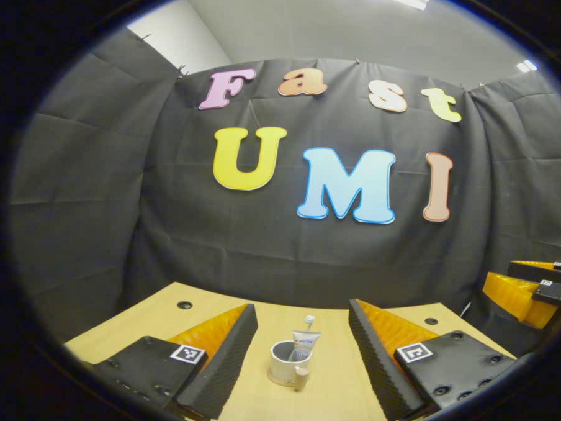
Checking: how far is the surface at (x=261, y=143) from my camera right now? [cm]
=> ~88cm
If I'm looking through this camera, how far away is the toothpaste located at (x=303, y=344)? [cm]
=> ~31cm
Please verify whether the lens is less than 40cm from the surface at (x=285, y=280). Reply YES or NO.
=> NO
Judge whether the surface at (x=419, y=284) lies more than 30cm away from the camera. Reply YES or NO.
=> YES
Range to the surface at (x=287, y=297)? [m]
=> ~0.85m
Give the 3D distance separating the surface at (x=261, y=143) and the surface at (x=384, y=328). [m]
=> ~0.92m
